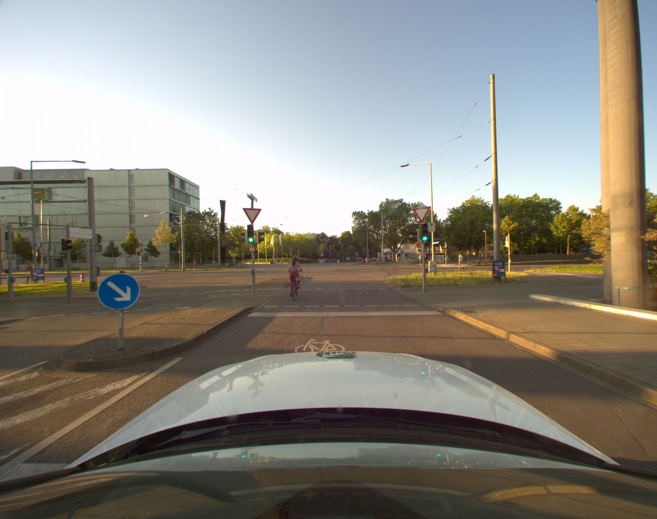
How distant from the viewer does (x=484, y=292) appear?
10.1 m

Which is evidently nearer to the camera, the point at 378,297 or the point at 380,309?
the point at 380,309

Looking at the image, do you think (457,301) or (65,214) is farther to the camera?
(65,214)

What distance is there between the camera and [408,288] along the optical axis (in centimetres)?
1290

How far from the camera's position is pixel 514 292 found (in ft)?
31.9

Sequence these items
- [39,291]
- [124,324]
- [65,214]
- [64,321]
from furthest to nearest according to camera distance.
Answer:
1. [65,214]
2. [39,291]
3. [64,321]
4. [124,324]

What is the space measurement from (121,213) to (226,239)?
33933 mm

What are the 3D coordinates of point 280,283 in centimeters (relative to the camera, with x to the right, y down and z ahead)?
(-316, 151, 1482)

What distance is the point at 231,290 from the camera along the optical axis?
13.0 m

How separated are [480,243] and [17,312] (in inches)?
2624

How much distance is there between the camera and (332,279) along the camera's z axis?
18.5 m

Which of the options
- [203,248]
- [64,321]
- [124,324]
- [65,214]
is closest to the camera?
[124,324]

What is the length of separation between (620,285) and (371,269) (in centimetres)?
2292

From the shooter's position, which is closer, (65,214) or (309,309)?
(309,309)

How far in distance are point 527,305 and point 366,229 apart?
189ft

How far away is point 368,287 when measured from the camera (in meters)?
13.2

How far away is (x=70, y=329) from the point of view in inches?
250

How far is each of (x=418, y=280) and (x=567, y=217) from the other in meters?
33.0

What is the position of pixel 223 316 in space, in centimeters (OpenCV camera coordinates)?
(-280, 148, 629)

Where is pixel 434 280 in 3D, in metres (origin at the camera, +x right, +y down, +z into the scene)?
(6.22, 1.36, 15.14)

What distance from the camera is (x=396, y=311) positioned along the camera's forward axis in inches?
288

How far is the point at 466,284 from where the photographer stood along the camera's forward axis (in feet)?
44.2

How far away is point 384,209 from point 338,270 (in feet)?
117
